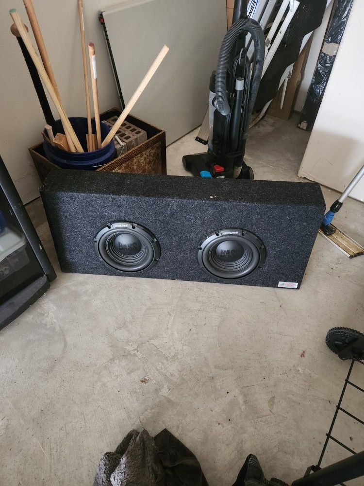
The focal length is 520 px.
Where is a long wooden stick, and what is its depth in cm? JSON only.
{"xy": [44, 78], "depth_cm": 204.3}
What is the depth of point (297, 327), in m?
2.208
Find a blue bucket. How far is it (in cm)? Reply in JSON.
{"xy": [80, 156], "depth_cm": 232.1}
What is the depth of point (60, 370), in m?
2.065
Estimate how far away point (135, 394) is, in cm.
200.8
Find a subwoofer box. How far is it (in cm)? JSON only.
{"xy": [184, 226], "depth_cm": 208.4}
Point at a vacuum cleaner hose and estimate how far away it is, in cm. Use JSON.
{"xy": [226, 60], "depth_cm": 216.7}
